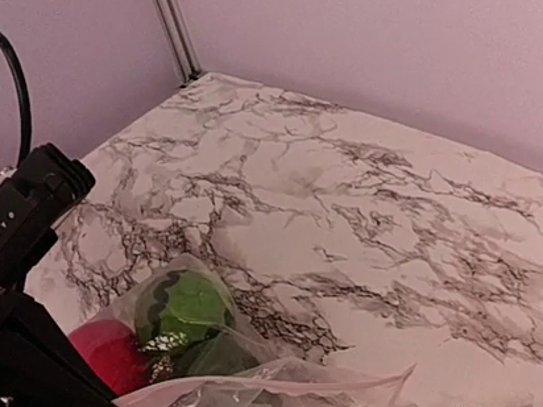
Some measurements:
1. Could you tell me how far apart pixel [409, 82] and pixel [494, 165] really are (metres)?
My estimate is 0.144 m.
2. Taking depth into account, what's the distance between pixel [61, 45] and pixel [335, 212] (metres)?
It's about 0.521 m.
3. Between pixel [475, 128] and pixel [486, 61], what's the distance (metres)?
I get 0.087 m.
4. Pixel [494, 165] nearer to the lens than pixel [61, 45]? Yes or no?
Yes.
